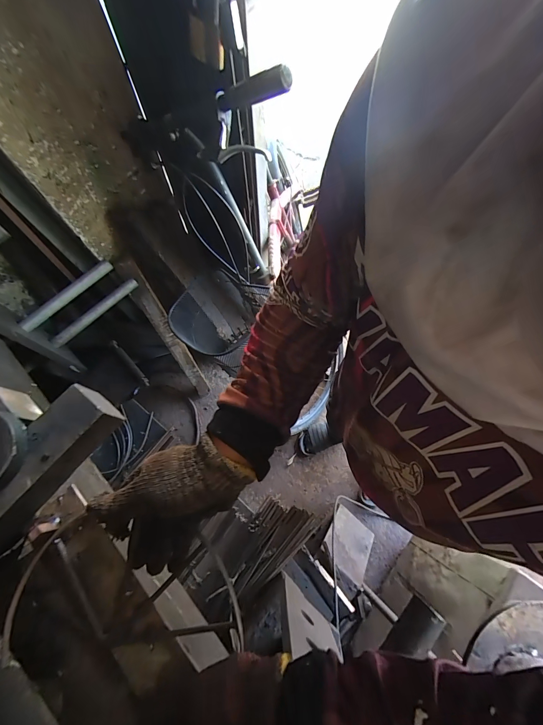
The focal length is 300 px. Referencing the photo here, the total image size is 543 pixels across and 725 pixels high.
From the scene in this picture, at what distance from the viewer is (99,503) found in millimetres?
281

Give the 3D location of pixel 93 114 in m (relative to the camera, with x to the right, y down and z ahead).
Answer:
(-0.373, -0.519, 0.631)

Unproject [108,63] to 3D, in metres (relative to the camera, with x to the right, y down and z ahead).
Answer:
(-0.324, -0.591, 0.596)

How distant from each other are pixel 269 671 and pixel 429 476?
8.10 inches

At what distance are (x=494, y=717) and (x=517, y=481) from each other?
0.146 m

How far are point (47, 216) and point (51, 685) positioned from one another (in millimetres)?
1469

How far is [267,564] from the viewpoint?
0.762m

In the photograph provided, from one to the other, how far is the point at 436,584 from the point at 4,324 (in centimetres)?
120.7

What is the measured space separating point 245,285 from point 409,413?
607 millimetres

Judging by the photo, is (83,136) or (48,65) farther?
(83,136)

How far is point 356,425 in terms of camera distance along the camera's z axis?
0.339m

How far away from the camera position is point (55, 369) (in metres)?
0.843

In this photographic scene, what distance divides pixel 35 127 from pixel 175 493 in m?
0.740

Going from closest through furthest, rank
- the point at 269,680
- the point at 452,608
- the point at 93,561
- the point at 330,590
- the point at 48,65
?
the point at 269,680 → the point at 93,561 → the point at 48,65 → the point at 452,608 → the point at 330,590

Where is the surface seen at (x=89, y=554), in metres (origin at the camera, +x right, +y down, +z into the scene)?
(-0.181, 0.191, 0.299)

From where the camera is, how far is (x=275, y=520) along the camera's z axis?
785 millimetres

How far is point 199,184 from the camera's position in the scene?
1.833 feet

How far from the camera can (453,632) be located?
72.1 cm

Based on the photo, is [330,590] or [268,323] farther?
[330,590]

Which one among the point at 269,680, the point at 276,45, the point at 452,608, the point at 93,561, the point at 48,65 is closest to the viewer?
the point at 269,680

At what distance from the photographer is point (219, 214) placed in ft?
2.109

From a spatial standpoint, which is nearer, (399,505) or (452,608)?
(399,505)

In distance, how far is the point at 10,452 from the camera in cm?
27.6
